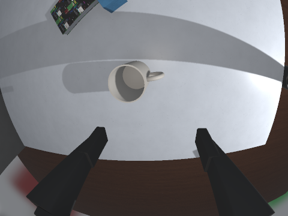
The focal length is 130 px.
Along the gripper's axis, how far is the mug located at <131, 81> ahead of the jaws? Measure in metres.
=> Roughly 0.25 metres ahead of the tips.
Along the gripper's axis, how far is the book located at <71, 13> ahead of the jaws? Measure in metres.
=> Roughly 0.23 metres ahead of the tips.
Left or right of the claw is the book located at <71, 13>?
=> Left, no doubt.
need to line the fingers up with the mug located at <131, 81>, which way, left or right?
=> Left, that's it.
